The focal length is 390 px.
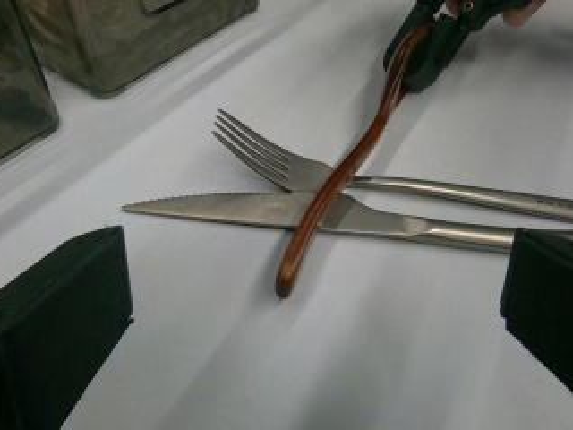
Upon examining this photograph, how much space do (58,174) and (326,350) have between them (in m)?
0.14

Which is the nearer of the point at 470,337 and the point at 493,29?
the point at 470,337

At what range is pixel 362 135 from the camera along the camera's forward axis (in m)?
0.21

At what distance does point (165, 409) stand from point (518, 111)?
0.25m

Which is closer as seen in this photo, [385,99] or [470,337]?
[470,337]

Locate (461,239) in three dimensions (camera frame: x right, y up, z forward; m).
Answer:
(0.074, -0.010, 0.166)

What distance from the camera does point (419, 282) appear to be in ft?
0.51

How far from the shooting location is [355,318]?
5.66 inches

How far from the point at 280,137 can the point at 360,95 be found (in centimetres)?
6.4

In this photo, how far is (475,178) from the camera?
198mm

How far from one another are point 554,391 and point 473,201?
83 millimetres

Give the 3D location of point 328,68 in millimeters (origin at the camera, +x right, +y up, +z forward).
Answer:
(26, 92, 245)

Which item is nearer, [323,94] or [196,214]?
[196,214]

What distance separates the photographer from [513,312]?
84 mm

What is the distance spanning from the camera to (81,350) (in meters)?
0.07

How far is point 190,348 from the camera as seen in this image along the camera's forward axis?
0.428 feet

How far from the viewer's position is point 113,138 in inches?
7.33
